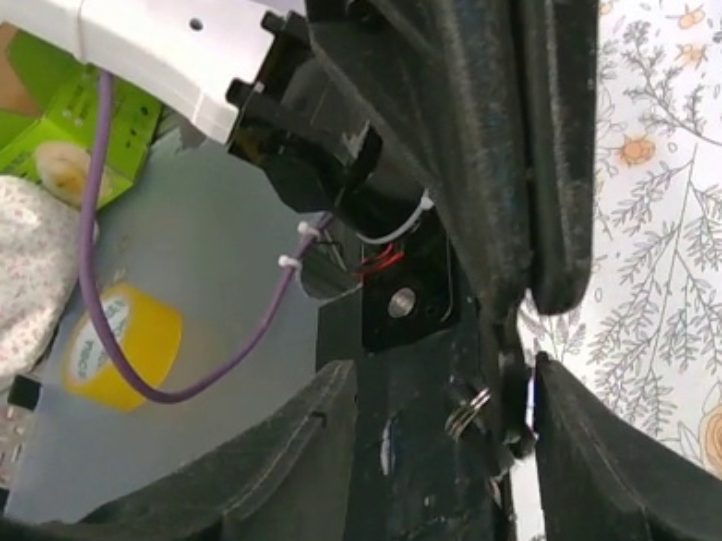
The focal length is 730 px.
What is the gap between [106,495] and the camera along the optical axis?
580 millimetres

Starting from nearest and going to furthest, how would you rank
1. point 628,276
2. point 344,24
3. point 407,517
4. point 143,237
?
point 344,24
point 628,276
point 407,517
point 143,237

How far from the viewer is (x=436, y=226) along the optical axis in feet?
1.525

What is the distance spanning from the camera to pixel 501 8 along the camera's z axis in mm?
94

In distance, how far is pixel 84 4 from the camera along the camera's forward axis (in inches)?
14.40

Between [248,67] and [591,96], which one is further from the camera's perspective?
[248,67]

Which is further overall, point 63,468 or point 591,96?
point 63,468

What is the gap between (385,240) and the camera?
476 millimetres

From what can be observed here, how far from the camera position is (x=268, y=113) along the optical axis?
0.378 meters

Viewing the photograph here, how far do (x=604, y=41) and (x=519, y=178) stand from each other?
1.304 feet

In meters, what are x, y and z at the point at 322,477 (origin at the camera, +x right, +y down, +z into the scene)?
(-0.005, 0.029, 0.104)

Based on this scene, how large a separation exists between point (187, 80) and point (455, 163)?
11.90 inches

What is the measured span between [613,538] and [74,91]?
0.835m

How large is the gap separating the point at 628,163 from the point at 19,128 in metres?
0.616

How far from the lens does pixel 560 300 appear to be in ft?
0.324

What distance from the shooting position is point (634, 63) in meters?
0.422

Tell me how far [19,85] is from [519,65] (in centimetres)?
83.8

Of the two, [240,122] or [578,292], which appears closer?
[578,292]

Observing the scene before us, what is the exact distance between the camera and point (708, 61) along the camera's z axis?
0.384m

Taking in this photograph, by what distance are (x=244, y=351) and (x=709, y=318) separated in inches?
12.51

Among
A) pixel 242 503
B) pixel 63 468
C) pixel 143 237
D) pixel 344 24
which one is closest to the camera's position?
pixel 242 503

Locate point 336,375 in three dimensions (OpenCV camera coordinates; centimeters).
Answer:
(-0.4, 1.9, 13.5)

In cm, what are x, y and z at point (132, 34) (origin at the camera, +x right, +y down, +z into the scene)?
(-11.1, -11.5, 37.0)
